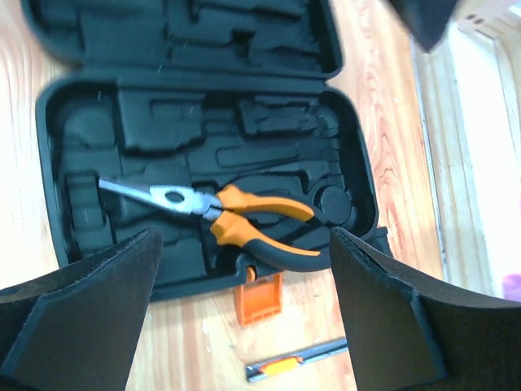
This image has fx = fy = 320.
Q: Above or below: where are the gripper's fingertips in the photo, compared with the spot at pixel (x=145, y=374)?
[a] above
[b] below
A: [a] above
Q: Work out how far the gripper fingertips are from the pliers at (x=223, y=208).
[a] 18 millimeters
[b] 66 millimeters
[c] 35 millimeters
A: [b] 66 millimeters
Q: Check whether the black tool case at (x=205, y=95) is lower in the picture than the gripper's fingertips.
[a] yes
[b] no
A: [b] no
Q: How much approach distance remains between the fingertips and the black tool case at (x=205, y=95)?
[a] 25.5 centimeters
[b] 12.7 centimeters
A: [b] 12.7 centimeters
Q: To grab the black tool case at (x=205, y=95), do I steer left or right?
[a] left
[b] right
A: [a] left
